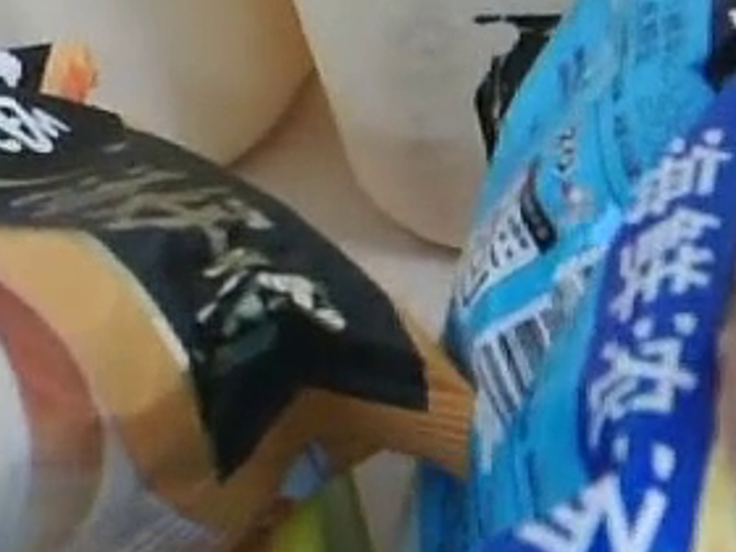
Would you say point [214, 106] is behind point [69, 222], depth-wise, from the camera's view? yep
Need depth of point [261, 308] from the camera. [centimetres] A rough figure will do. 17 cm, roughly.
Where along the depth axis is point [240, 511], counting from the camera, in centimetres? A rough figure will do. Approximately 17 cm.
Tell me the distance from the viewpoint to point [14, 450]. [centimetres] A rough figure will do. It's about 15 cm away.
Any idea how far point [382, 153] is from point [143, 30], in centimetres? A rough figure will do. 7 cm or so.
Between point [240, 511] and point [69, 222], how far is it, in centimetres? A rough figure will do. Somewhere around 5 cm.
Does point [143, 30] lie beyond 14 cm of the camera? yep
